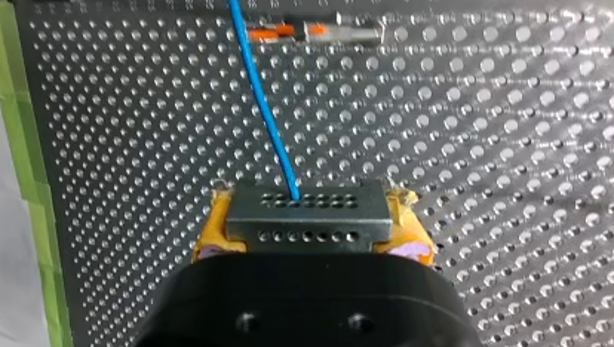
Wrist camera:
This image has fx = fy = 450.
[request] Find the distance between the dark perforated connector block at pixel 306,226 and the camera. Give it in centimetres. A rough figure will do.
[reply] around 11 centimetres
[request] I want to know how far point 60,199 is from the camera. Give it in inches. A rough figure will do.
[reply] around 20 inches
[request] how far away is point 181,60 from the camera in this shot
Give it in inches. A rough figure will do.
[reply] around 16 inches
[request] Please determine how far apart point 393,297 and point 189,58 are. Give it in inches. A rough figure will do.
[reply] around 14 inches
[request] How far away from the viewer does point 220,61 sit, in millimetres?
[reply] around 389 millimetres
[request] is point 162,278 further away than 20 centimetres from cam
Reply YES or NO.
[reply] YES
